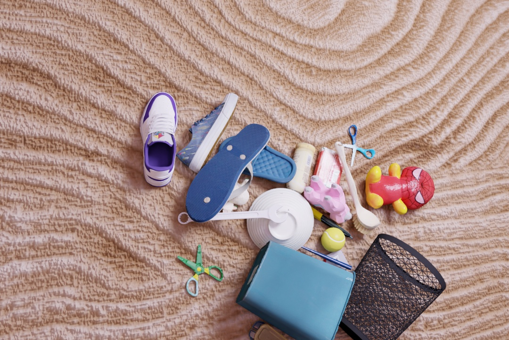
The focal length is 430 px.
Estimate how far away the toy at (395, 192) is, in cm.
126.1
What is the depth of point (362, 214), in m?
1.173
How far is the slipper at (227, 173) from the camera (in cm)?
108.1
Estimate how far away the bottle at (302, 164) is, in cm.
118.6
